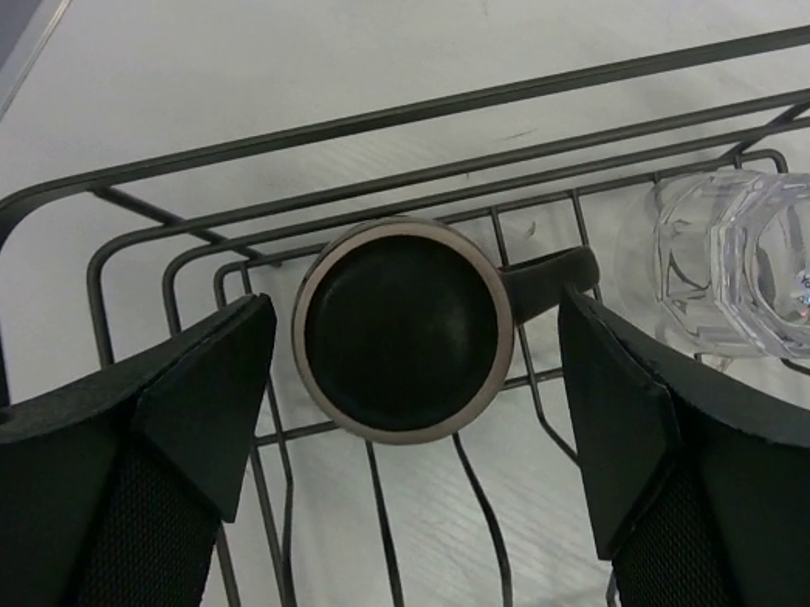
**How far forward until the jaws are level with the rack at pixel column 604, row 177? No need to be exact.**
roughly 9 centimeters

**Is the rack left or right of the gripper, and by how much? No need to be exact.**
right: 7 centimeters

**How far into the scene is the dark mug, counting from the camera? No need to be exact.**
roughly 14 centimeters

